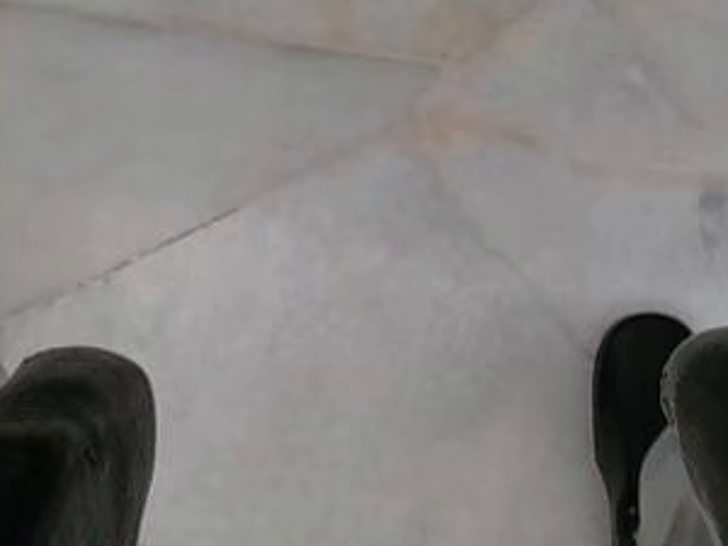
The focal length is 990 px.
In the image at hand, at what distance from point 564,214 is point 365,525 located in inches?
9.55

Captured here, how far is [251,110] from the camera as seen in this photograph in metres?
0.67

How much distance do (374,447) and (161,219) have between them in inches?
8.46

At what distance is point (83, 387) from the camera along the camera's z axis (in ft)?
0.28

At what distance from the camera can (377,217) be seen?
2.155 feet

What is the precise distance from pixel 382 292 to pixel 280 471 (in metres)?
0.14

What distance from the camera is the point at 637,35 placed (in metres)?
0.64

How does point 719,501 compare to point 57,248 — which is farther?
point 57,248

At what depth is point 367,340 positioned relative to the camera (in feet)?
2.15

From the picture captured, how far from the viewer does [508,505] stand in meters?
0.63

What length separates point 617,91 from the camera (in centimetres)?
63.7

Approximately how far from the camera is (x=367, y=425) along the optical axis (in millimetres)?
651

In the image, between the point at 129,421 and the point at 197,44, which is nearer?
the point at 129,421

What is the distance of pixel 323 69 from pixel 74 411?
604 millimetres

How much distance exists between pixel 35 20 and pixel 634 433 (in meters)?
0.50

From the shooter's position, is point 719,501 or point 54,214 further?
point 54,214

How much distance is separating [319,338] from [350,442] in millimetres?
73

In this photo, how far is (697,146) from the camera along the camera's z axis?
628 millimetres

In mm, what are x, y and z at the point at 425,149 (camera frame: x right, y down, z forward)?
(41, -81, 654)

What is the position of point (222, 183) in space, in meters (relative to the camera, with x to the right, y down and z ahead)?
(-0.097, -0.061, 0.675)

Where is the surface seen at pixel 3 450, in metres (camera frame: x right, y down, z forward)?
(-0.027, 0.013, 0.072)
